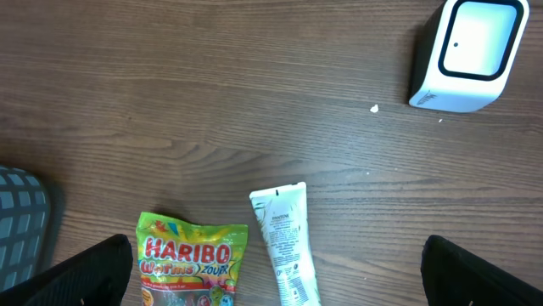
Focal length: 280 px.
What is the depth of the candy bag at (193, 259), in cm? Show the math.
Real size ~ 12.9 cm
Edges: (138, 259), (242, 259)
Size in pixels = 242 - 138 = 104 px
Distance = focal length * real size / size in pixels = 280 * 12.9 / 104 = 34.7 cm
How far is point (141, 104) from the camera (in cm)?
40.5
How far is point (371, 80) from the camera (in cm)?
38.6
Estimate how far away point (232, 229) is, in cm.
37.5
